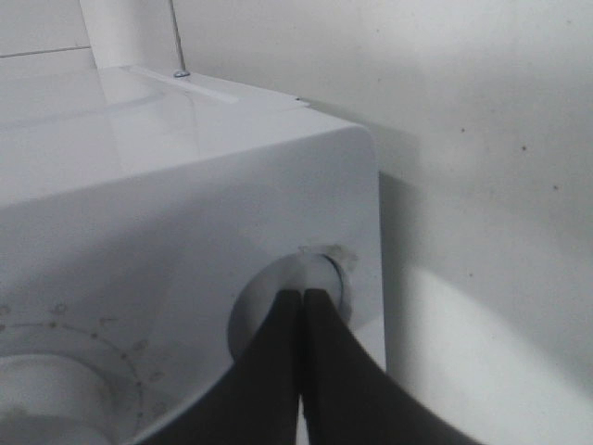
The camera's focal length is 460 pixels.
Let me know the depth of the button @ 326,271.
0.117 metres
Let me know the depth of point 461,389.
0.140 metres
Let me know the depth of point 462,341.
0.133 metres
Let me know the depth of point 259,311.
0.111 metres
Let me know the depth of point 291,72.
0.184 metres
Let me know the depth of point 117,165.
0.097 metres
